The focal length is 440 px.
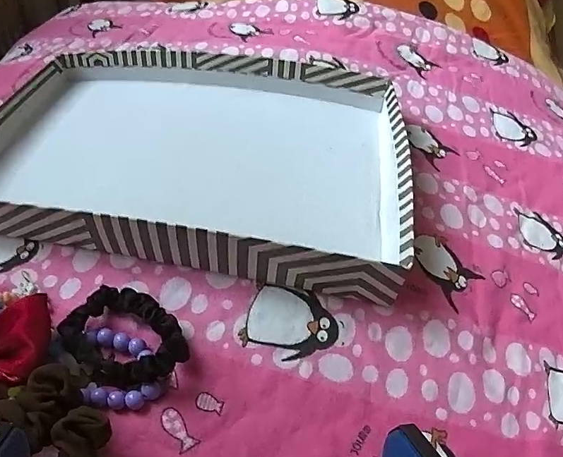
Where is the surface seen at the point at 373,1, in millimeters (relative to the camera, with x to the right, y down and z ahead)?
(130, -300, 509)

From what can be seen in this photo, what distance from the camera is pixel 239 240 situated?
22.3 centimetres

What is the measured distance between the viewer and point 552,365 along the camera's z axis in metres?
0.23

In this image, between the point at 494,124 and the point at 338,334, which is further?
the point at 494,124

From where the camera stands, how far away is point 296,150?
34.0 centimetres

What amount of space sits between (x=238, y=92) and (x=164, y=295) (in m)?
0.23

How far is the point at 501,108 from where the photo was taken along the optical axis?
417 mm

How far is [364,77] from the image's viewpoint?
37.7 centimetres

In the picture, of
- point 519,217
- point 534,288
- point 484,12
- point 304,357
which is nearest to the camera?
point 304,357

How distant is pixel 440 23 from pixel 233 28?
0.839 ft

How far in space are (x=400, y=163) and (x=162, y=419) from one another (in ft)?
0.75

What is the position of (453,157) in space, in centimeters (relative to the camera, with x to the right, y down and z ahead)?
(15.4, -6.7, 36.4)

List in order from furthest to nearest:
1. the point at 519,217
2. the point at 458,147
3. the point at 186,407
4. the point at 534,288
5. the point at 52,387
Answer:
the point at 458,147
the point at 519,217
the point at 534,288
the point at 186,407
the point at 52,387

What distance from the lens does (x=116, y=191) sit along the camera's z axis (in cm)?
29.2

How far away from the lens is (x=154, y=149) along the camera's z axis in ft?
1.08

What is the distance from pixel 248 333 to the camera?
8.83 inches

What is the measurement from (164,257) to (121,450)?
112mm

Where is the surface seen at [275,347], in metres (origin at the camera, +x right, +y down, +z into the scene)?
(-0.003, 0.061, 0.221)

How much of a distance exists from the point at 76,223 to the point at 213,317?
97mm

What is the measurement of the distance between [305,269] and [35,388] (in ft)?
0.48

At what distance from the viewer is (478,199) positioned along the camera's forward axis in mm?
330

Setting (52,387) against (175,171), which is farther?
(175,171)

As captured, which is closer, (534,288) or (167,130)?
(534,288)
